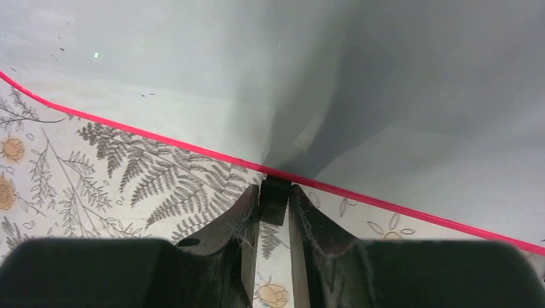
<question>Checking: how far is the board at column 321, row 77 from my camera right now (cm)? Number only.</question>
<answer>14.6</answer>
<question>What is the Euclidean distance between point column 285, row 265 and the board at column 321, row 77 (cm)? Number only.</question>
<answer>11.3</answer>
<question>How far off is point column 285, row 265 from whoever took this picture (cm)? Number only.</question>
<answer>17.0</answer>
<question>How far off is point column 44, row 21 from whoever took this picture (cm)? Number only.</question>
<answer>18.3</answer>
